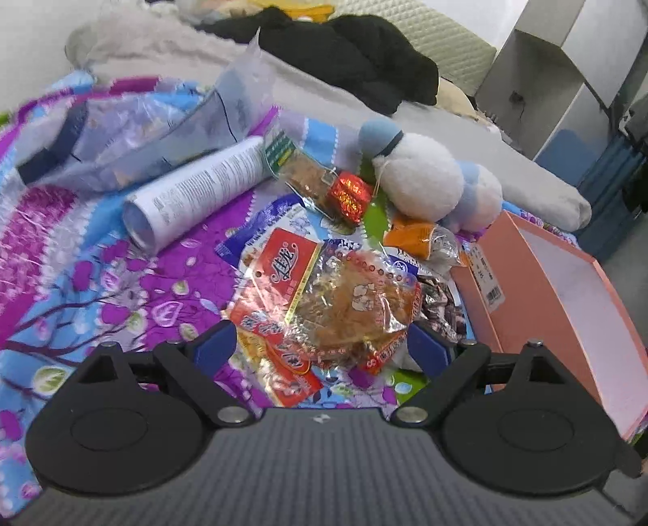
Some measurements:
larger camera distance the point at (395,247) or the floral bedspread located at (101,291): The point at (395,247)
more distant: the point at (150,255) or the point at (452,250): The point at (452,250)
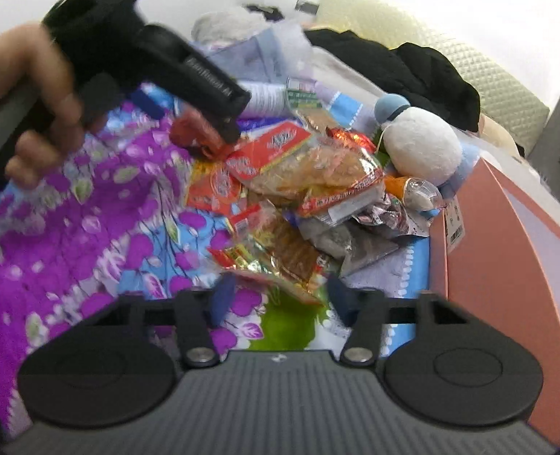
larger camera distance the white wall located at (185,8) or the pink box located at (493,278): The white wall
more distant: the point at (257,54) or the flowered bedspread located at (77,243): The point at (257,54)
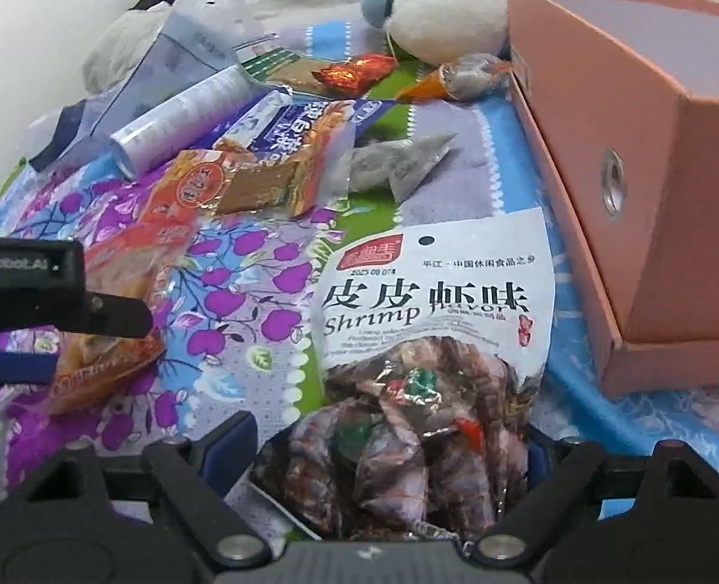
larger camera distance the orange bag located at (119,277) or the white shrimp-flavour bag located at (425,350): The orange bag
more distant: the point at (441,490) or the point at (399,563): The point at (441,490)
